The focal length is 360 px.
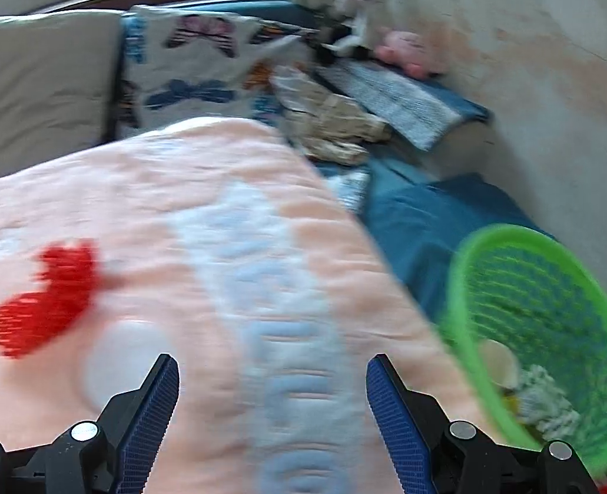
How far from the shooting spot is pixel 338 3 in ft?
3.39

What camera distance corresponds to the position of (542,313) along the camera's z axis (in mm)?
389

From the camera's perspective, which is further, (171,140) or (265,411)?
(171,140)

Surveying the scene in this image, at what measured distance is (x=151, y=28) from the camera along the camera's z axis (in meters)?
0.84

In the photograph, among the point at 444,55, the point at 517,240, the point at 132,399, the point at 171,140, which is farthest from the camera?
the point at 444,55

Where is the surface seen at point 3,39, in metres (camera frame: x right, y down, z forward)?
(-0.808, -0.608, 0.621)

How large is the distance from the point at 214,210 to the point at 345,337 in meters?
0.17

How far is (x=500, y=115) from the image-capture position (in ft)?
2.92

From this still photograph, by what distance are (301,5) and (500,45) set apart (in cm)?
69.9

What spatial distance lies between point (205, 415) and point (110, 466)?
6.13 inches

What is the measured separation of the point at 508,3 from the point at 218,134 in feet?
2.95

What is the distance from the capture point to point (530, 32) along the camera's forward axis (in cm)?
69.4

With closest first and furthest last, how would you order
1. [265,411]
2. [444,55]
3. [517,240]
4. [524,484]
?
[524,484]
[265,411]
[517,240]
[444,55]

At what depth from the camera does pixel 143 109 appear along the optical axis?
0.91m

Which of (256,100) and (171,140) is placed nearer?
(171,140)

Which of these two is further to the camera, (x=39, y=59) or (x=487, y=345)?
(x=39, y=59)

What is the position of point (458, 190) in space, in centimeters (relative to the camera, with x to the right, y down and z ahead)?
(42.9, -15.9, 92.7)

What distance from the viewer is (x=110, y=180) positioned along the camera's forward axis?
0.35m

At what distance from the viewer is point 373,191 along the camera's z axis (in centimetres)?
88.1

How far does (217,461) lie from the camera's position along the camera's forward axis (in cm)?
18.5

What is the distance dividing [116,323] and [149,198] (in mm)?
145

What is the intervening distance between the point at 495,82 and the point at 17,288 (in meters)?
1.14

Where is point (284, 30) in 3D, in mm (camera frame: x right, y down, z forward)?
(-48, -712, 1040)
